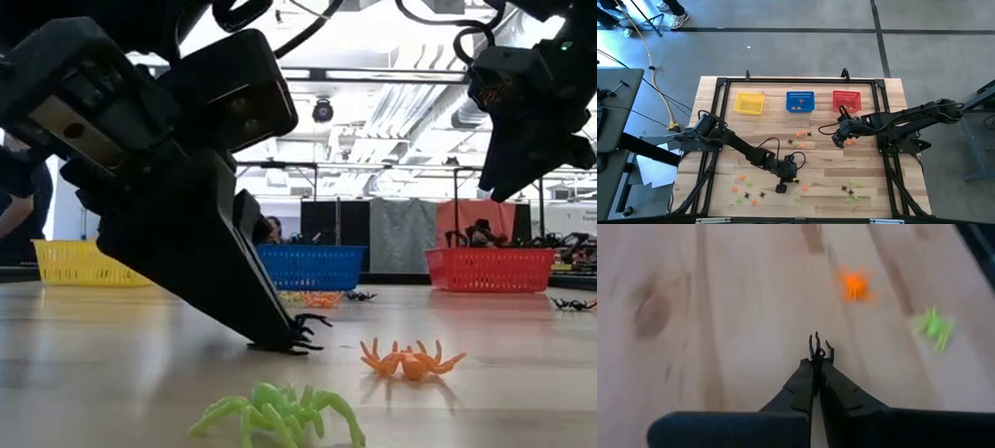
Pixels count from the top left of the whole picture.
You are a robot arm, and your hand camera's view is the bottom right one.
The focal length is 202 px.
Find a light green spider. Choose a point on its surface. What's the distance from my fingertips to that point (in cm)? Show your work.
Where the fingertips would meet: pixel (816, 373), depth ≈ 11.0 cm
Light green spider: pixel (934, 329), depth ≈ 12.6 cm
Forward = object depth - fingertip depth = 12.6 - 11.0 = 1.6 cm
Right of the fingertips ≈ 7.7 cm
Down from the fingertips ≈ -2.4 cm
Straight-line distance = √(forward² + right² + down²) = √(1.6² + 7.7² + (-2.4)²) = 8.2 cm
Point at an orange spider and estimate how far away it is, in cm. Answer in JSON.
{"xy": [855, 285], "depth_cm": 12.3}
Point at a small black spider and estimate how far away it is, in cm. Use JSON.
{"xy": [820, 350], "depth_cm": 10.8}
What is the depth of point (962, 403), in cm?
11.2
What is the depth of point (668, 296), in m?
0.103
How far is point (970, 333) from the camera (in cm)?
13.1
